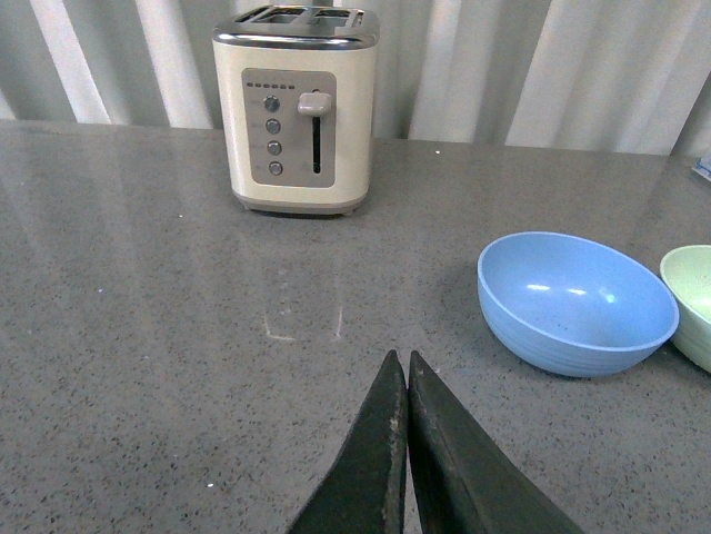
Give the depth of point x=568, y=495 relative to the camera. [inches]
Around 10 in.
need distance point x=221, y=427 to point x=170, y=261
[inches]
Roughly 8 in in a straight line.
Tell me the distance from the viewpoint to point x=627, y=451. [inches]
Looks like 11 in.
Does point x=170, y=261 appear closer to the camera than point x=221, y=427 in this picture?
No
the depth at point x=90, y=31? [inches]
About 25 in from the camera.
13 in: is point x=534, y=478 farther than that from the camera?
No
Does point x=252, y=317 fall at a range of less than 30 in from the camera?
Yes
